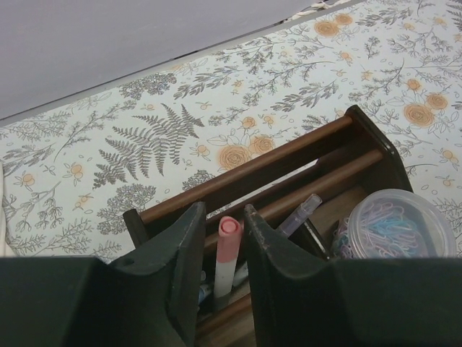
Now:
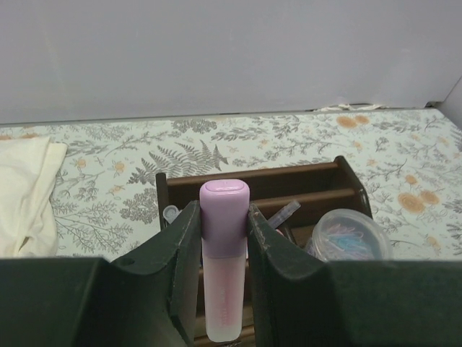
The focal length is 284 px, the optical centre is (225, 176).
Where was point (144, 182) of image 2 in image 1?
[112, 181]
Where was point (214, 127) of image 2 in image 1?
[173, 81]
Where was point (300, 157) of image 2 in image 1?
[285, 92]
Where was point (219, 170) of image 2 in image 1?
[196, 138]
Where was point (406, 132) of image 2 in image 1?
[397, 22]
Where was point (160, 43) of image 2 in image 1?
out of view
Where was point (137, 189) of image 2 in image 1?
[108, 192]
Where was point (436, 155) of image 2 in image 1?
[435, 44]
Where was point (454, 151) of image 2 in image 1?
[454, 32]
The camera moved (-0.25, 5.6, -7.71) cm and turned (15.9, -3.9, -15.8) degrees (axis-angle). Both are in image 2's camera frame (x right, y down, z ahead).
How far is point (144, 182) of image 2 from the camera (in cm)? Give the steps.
Same point in image 1: (112, 181)
Lens distortion: small
Corrected for the turn = (112, 181) rotated by (-15.9, 3.9, 15.8) degrees = (123, 231)
Disparity in y = 231 - 182 = 49 px
Pixels from centre = 231 - 176 = 55 px
Depth = (focal length * move down - pixels from centre * move ahead) / disparity = (284 * 5.6 - 55 * (-7.71)) / 49 = (1590.4 - (-424.05)) / 49 = 2014.45 / 49 = 41.1 cm
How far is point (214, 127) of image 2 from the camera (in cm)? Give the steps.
Same point in image 1: (173, 81)
Lens distortion: small
Corrected for the turn = (173, 81) rotated by (-15.9, 3.9, 15.8) degrees = (211, 155)
Disparity in y = 155 - 127 = 28 px
Pixels from centre = 155 - 176 = -21 px
Depth = (focal length * move down - pixels from centre * move ahead) / disparity = (284 * 5.6 - (-21) * (-7.71)) / 28 = (1590.4 - 161.91) / 28 = 1428.49 / 28 = 51.0 cm
